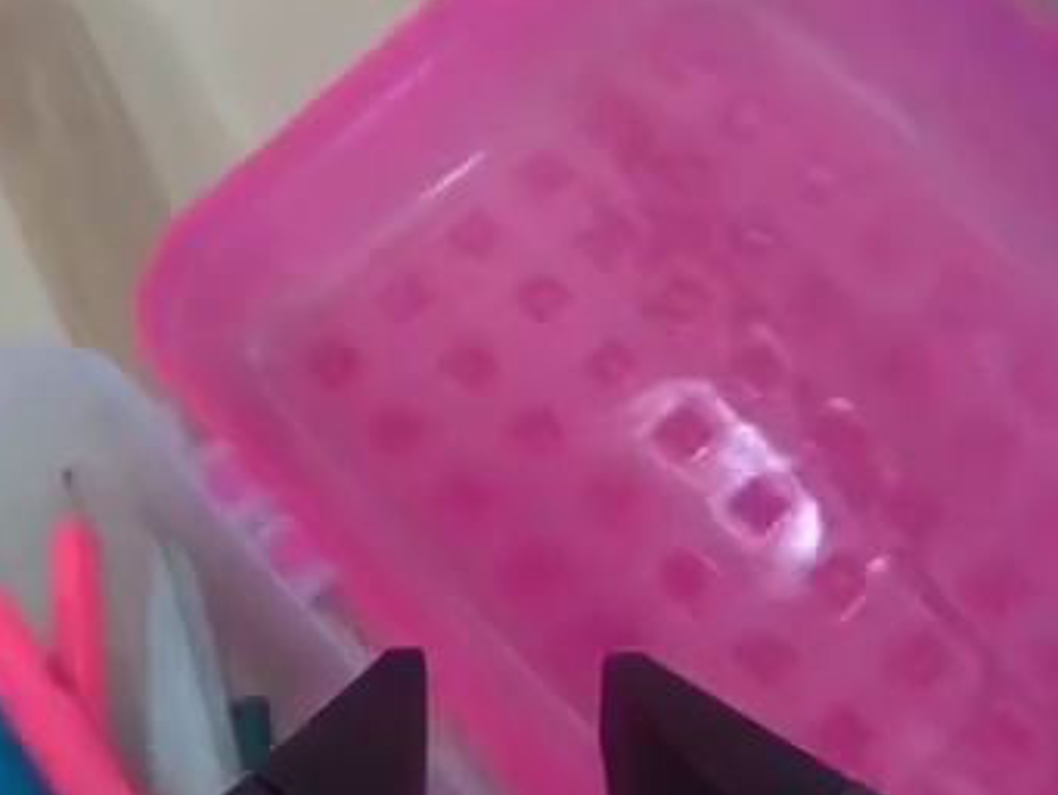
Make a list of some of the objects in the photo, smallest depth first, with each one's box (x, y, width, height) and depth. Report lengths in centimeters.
1. black object: [230, 696, 43, 77], 15.3 cm
2. pink marker: [47, 519, 58, 211], 15.7 cm

